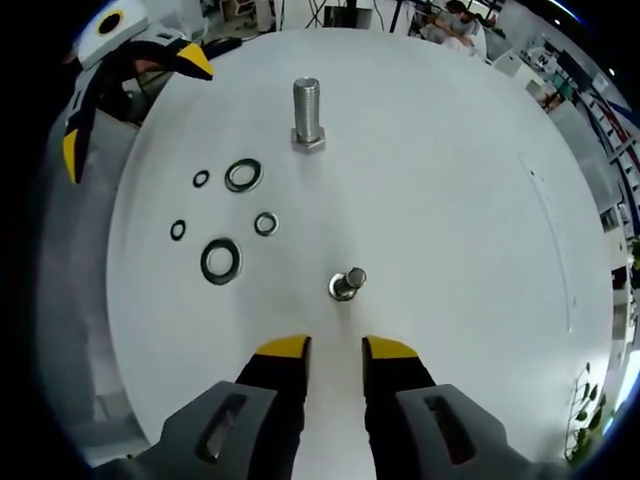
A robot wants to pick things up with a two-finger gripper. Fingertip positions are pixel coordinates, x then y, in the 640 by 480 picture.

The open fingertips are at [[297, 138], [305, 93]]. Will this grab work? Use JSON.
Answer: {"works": true}

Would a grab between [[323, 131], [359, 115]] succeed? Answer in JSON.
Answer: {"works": false, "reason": "slips"}

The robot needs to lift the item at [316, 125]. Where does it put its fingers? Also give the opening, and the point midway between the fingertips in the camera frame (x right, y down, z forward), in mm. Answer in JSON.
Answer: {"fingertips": [[290, 124], [328, 107]], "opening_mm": 36, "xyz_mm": [-14, -102, 144]}

